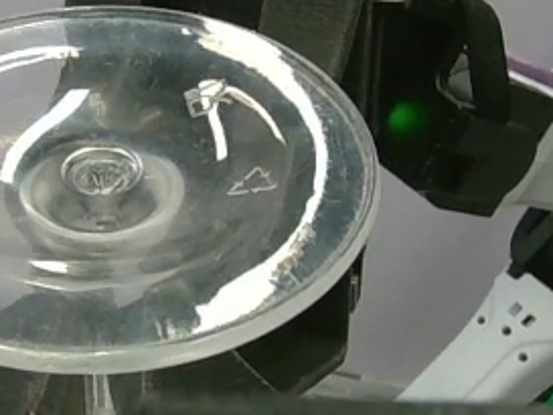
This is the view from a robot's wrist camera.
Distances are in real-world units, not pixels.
1. Tell me the distance between point x=428, y=126 and point x=300, y=235.
20.8 cm
2. Camera distance of point x=300, y=235?
10.1 cm
3. I'd like the distance from the camera to point x=203, y=94.
12.0 cm
4. How far do you reckon point x=412, y=254 is from point x=203, y=94?
71.2 cm
5. Point x=412, y=254 and point x=428, y=126: which one is nearer to the camera?
point x=428, y=126
6. distance camera point x=254, y=300
9.2 cm
7. is point x=547, y=205 behind point x=130, y=355 depth-wise
yes
